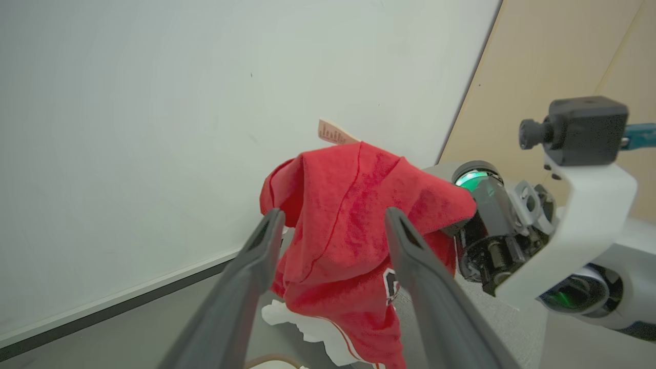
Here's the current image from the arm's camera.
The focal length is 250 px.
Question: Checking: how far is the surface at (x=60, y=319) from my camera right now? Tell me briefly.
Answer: Around 529 mm.

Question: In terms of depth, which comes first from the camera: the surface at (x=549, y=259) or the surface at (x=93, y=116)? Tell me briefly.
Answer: Pretty sure it's the surface at (x=549, y=259).

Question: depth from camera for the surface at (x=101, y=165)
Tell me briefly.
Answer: It's 476 mm away.

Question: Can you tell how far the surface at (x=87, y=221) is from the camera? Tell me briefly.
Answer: Somewhere near 497 mm.

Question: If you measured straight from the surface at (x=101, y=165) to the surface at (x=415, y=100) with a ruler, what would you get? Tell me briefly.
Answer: My estimate is 1193 mm.

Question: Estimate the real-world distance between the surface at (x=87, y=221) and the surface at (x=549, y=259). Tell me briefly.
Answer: Straight line: 716 mm.

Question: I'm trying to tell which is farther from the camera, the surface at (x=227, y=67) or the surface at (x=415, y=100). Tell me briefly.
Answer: Probably the surface at (x=415, y=100).

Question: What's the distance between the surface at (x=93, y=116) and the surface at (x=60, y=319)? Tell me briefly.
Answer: 470 mm

